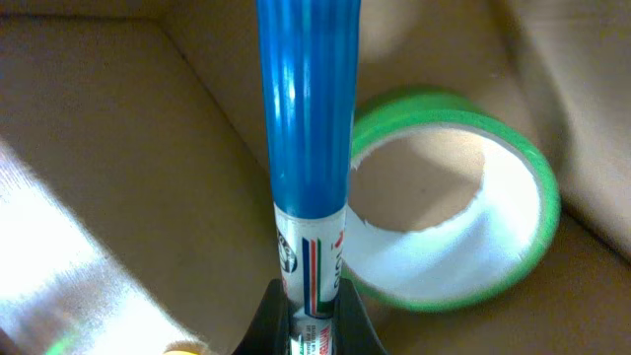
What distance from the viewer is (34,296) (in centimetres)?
25.4

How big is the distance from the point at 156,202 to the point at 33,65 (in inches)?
2.08

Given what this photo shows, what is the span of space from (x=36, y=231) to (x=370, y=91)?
246 mm

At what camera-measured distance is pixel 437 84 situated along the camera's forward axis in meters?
0.150

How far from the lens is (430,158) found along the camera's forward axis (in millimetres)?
165

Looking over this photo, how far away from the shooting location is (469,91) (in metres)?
0.149

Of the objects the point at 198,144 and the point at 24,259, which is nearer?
the point at 198,144

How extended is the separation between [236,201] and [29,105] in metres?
0.086

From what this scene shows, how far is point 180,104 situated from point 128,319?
201mm

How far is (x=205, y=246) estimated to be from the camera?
129mm

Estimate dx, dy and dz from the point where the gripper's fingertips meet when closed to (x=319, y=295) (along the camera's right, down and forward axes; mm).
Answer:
(2, -7, -20)

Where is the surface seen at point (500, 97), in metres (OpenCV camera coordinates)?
(0.088, -0.037, 0.148)

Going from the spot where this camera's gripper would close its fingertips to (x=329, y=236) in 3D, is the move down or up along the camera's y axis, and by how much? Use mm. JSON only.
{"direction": "up", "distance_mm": 22}

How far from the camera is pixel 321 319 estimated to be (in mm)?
79

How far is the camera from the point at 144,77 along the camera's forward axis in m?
0.130

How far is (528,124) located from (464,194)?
4.5 cm

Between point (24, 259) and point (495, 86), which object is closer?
point (495, 86)

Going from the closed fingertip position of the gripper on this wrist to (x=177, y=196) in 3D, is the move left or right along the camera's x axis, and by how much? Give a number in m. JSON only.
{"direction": "left", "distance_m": 0.052}

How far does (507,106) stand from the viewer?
14.9 cm

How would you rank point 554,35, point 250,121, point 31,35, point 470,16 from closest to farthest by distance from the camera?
point 31,35 < point 554,35 < point 470,16 < point 250,121

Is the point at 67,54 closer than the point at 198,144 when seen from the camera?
Yes

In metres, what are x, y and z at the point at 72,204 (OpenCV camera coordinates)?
(-0.067, 0.008, 0.088)

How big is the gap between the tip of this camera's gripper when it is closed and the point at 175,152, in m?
0.081

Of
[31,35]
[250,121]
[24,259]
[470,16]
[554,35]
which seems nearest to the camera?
[31,35]

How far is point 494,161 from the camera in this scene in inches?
6.09

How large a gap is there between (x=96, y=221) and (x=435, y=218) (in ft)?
0.516

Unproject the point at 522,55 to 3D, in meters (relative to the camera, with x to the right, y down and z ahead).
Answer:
(0.088, -0.051, 0.134)
